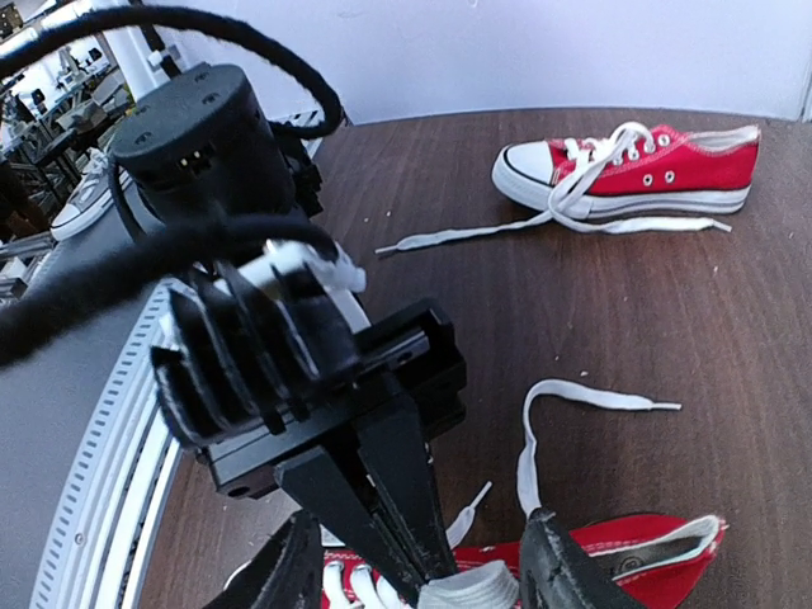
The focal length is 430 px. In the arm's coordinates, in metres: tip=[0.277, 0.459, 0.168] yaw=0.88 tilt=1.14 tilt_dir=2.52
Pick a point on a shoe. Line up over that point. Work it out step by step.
Shoe: pixel (661, 168)
Where the gripper would land: (435, 549)
Offset right in the picture ≈ 0.193 m
Offset up in the picture ≈ 0.261 m
Picture right, in the arm's axes = (cos(yaw), sin(yaw)) = (cos(0.88), sin(0.88)) = (0.637, 0.771)
Picture up, in the arm's axes = (-sin(yaw), cos(yaw)) = (-0.771, 0.637)
Move = offset right × picture right + offset up × picture up = 0.193 × (0.637, 0.771) + 0.261 × (-0.771, 0.637) = (-0.078, 0.315) m
New position = tip + move = (0.277, 0.459) + (-0.078, 0.315) = (0.199, 0.774) m
Distance to move = √((-0.078)² + 0.315²) = 0.325 m
Lined up before the move (within 0.02 m)? 0.325 ≥ 0.02, so no
